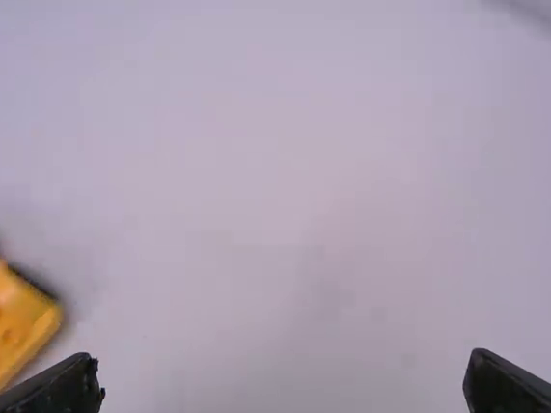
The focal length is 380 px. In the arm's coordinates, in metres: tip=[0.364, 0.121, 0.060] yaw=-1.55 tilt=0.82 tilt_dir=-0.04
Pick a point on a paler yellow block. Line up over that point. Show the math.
Paler yellow block: at (14, 318)
Where the gripper would land: (269, 375)
Offset right in the image ≈ -0.116 m
Offset up in the image ≈ 0.023 m
Image right, in the arm's axes = (cos(yaw), sin(yaw)) = (cos(-1.55), sin(-1.55)) = (0.021, -1.000)
Image up, in the arm's axes = (-sin(yaw), cos(yaw)) = (1.000, 0.021)
Move = offset right * image right + offset up * image up = -0.116 * (0.021, -1.000) + 0.023 * (1.000, 0.021) = (0.021, 0.116) m
Goal = tip + move = (0.364, 0.121) + (0.021, 0.116) = (0.385, 0.237) m
Distance to move = sqrt(0.021^2 + 0.116^2) = 0.118 m
Lined up before moving (within 0.02 m)? 0.118 >= 0.02, so no
